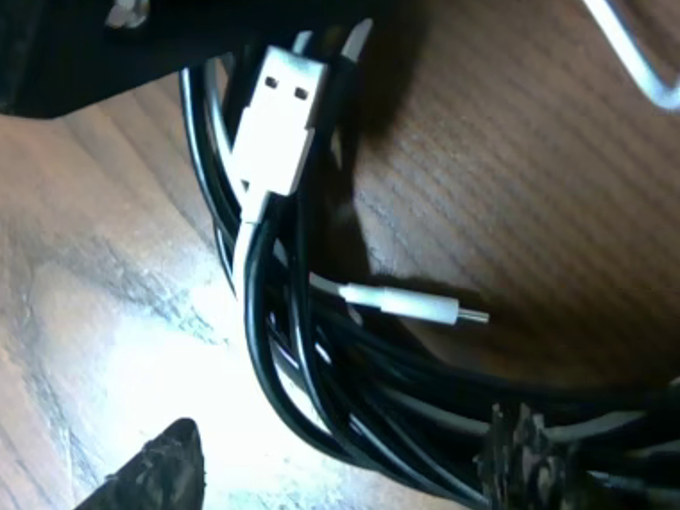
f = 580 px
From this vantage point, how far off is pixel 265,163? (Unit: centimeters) approximately 11.8 centimeters
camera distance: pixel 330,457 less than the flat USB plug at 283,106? no
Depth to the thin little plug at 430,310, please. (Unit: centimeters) approximately 13.3 centimeters
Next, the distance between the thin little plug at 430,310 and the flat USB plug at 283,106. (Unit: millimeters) approximately 56 millimeters
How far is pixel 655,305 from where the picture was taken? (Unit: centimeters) approximately 12.4 centimeters
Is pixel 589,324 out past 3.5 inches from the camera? yes
